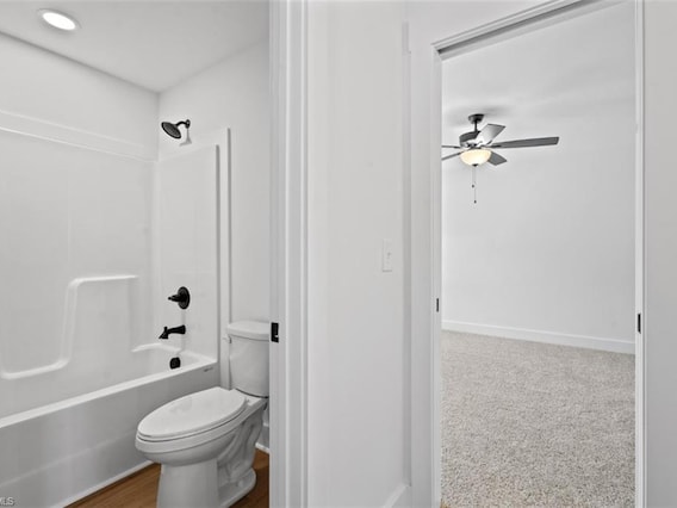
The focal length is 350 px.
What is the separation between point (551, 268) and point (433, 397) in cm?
337

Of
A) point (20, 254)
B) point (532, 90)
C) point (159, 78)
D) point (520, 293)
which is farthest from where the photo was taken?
point (520, 293)

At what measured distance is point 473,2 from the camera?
53.9 inches

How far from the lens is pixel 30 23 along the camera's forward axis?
1.81 m

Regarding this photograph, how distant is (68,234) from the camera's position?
2033 mm

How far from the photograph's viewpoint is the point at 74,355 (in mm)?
2080

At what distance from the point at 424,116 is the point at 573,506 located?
1805 mm

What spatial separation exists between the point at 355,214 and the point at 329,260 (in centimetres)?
22

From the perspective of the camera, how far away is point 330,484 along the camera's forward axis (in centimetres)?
106

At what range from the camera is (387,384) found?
137 cm

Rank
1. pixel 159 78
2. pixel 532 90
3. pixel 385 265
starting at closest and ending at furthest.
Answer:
pixel 385 265, pixel 159 78, pixel 532 90

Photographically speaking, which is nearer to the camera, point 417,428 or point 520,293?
point 417,428

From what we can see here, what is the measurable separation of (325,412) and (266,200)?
131 cm

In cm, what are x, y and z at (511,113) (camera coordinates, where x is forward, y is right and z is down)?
(385, 191, -154)

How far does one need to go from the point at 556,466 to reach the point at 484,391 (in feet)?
3.22

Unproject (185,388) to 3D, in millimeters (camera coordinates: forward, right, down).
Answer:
(2023, -870, 763)

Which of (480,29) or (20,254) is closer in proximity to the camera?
(480,29)

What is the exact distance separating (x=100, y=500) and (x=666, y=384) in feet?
7.40

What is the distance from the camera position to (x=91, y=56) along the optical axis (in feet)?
6.77

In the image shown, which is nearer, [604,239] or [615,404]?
[615,404]

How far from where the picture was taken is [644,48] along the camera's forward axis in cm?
103

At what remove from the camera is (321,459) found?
3.33ft

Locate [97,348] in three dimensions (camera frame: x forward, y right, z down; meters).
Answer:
(2.18, -1.48, 0.58)
